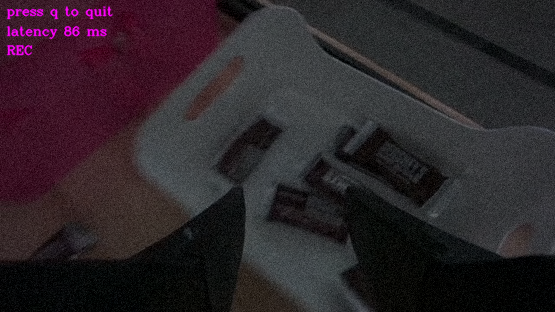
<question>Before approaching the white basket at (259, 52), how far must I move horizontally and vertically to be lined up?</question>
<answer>left 0.022 metres and up 0.053 metres</answer>
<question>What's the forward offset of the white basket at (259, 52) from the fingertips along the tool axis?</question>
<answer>0.116 metres</answer>
